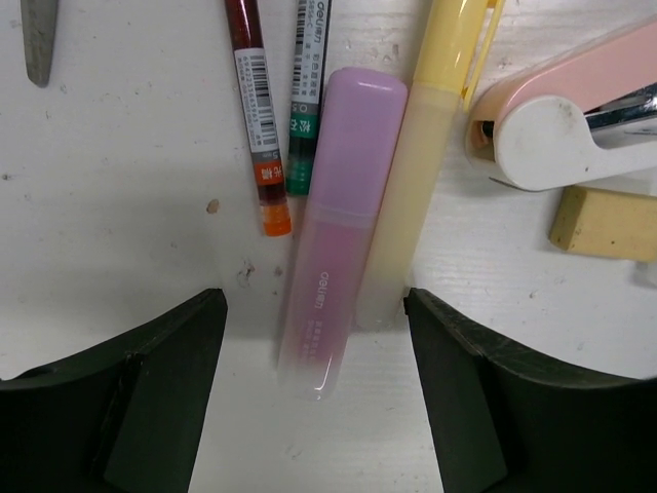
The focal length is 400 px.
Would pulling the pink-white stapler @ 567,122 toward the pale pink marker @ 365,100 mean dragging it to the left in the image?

yes

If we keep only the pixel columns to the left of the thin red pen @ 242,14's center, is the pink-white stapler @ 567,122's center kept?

no

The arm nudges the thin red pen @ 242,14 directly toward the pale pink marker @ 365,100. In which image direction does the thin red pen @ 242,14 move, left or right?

right

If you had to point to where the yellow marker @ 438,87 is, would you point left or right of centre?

right

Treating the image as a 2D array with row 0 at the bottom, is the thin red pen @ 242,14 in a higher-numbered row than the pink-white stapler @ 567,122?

yes

